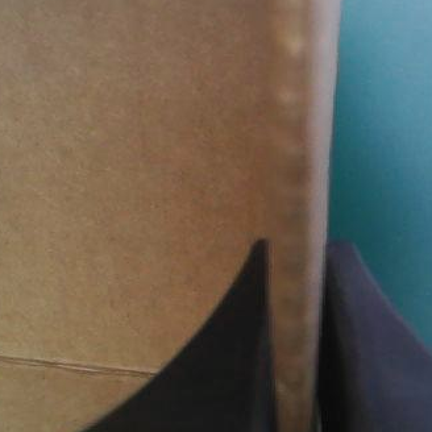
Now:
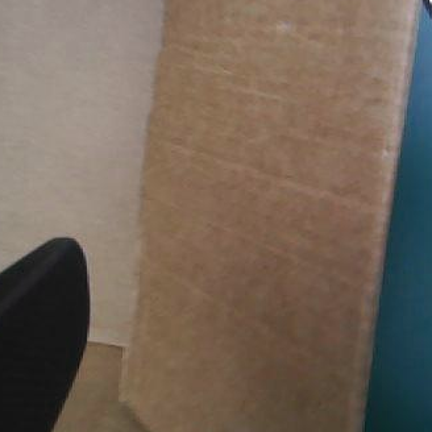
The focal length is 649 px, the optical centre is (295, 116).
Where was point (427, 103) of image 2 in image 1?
out of view
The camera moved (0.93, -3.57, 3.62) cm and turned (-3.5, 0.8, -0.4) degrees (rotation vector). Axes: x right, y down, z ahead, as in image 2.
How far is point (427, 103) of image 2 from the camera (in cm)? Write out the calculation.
Same point in image 1: out of view, so can't triangulate
Depth by eye ≈ 25.5 cm
